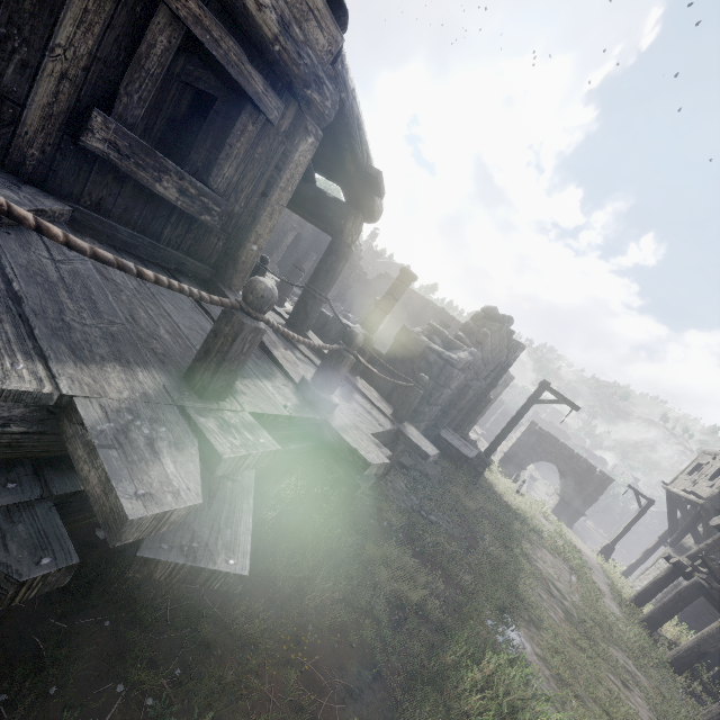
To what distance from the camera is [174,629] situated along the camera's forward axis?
2877 millimetres

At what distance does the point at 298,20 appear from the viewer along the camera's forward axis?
3426 mm

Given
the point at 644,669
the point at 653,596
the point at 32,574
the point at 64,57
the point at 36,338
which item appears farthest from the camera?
the point at 653,596

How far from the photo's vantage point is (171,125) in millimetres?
4723

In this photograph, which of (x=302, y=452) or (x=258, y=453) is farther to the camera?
(x=302, y=452)

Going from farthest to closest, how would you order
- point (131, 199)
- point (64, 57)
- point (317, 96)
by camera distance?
point (317, 96), point (131, 199), point (64, 57)

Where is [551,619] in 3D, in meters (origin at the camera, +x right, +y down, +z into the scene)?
(3.88, 5.25, 7.29)

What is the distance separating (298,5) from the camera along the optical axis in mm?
3357

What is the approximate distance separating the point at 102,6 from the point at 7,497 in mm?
3203

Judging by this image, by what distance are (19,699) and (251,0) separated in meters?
5.11

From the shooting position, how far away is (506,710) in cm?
406

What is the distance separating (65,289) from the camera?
1.99m

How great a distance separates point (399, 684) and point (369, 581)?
1.24 meters

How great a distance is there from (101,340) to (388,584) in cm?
470

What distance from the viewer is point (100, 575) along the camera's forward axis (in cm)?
288

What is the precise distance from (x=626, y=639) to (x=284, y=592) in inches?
384

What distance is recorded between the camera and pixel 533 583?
835 centimetres

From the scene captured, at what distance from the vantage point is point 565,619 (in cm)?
777

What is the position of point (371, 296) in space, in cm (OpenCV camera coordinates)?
(132, -711, 4028)

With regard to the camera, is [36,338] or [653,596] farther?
[653,596]

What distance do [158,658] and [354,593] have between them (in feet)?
7.95

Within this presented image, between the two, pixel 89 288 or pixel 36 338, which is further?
pixel 89 288

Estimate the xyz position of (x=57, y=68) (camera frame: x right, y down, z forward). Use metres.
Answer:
(-2.08, -2.01, 2.48)
